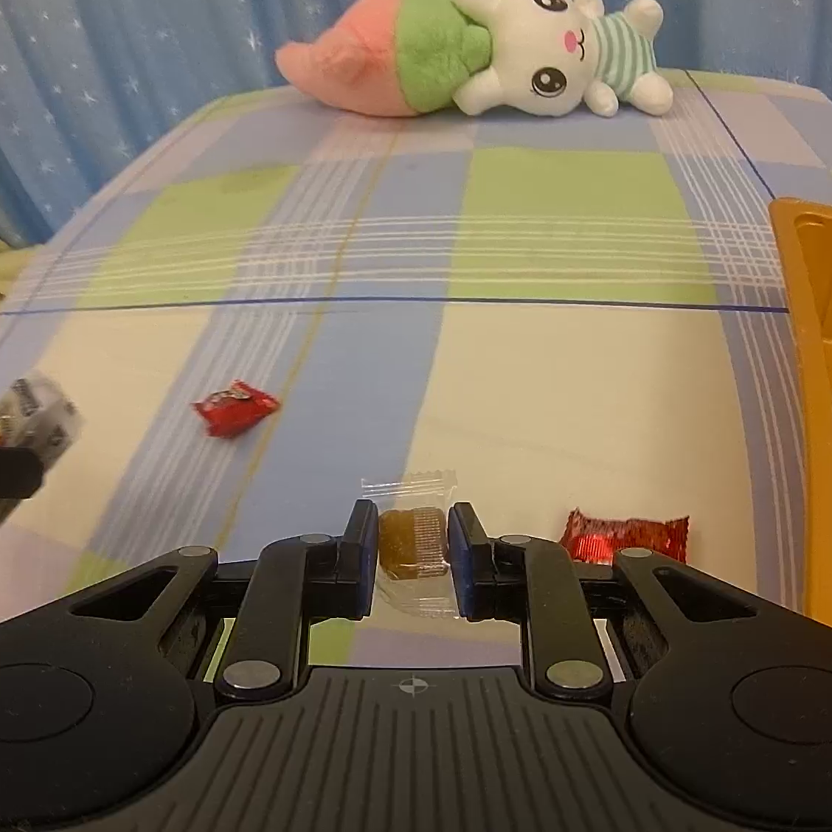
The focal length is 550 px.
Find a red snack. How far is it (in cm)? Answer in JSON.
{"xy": [239, 407], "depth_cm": 25.6}
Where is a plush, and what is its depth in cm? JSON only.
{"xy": [559, 51], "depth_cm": 37.4}
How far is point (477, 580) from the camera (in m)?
0.095
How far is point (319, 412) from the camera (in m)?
0.259
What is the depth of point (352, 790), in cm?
4.0
